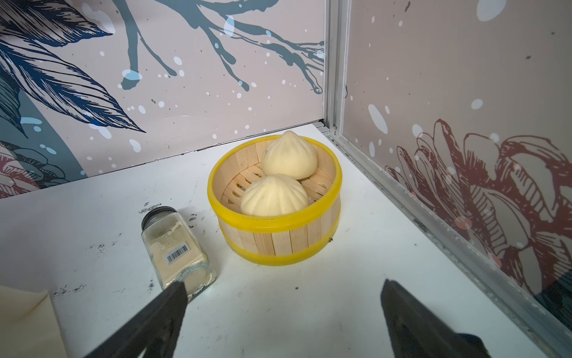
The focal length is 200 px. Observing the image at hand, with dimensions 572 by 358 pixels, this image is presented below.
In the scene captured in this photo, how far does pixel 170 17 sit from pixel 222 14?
0.294ft

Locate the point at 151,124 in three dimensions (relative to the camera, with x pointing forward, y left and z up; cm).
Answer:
(42.8, 28.4, 10.5)

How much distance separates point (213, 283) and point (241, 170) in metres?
0.151

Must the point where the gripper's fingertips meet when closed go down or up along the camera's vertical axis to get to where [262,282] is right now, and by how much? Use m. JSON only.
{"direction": "down", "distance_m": 0.052}

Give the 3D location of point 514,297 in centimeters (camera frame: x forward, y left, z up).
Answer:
(21.2, -24.4, -11.9)

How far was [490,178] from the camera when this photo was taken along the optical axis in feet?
0.743

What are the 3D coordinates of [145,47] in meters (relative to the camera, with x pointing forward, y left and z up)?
(0.364, 0.253, 0.219)

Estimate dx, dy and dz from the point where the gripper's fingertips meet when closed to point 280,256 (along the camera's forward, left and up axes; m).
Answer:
(0.117, 0.005, -0.028)

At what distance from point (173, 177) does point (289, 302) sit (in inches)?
11.70

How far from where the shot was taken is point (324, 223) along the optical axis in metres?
0.214

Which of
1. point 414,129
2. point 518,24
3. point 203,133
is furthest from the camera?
point 203,133

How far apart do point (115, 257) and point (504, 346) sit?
39.6 centimetres

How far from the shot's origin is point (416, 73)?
11.03 inches

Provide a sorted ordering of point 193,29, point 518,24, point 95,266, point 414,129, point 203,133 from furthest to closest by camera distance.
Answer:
1. point 203,133
2. point 193,29
3. point 414,129
4. point 95,266
5. point 518,24

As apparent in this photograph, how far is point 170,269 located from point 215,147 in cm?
29.7

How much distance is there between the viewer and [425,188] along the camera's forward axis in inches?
12.39

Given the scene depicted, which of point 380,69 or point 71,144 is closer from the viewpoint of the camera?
point 380,69

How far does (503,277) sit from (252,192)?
0.964 feet

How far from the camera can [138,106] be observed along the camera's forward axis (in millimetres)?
407

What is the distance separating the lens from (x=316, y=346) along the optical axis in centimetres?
16.6

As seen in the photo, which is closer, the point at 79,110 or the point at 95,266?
the point at 95,266

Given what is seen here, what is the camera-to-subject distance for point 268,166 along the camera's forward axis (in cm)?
26.1

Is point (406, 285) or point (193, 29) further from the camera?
point (193, 29)

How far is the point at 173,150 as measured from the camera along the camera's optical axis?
46.3 centimetres

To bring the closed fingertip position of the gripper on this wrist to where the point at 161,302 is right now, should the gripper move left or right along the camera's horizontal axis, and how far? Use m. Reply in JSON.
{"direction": "left", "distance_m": 0.049}

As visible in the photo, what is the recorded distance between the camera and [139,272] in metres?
0.232

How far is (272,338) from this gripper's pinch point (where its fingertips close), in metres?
0.111
